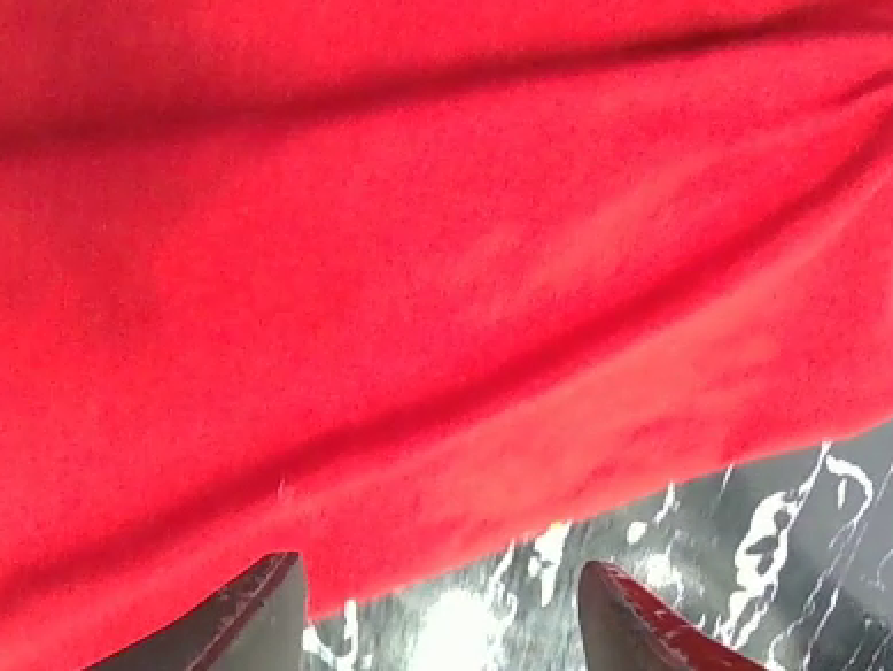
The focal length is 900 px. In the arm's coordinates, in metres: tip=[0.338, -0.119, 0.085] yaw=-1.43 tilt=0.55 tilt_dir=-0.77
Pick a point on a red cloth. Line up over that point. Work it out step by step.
Red cloth: pixel (171, 242)
Going straight down, the gripper lands at: (312, 408)
Error right in the image ~ -0.026 m
Error up in the image ~ 0.041 m
Image right, in the arm's axes = (cos(yaw), sin(yaw)) = (cos(-1.43), sin(-1.43)) = (0.140, -0.990)
Image up, in the arm's axes = (-sin(yaw), cos(yaw)) = (0.990, 0.140)
Move = error right * image right + error up * image up = -0.026 * (0.140, -0.990) + 0.041 * (0.990, 0.140) = (0.037, 0.031) m
New position = tip + move = (0.338, -0.119) + (0.037, 0.031) = (0.375, -0.088) m
Distance to move = sqrt(0.037**2 + 0.031**2) = 0.048 m
Lined up before moving (within 0.02 m)? 0.048 >= 0.02, so no
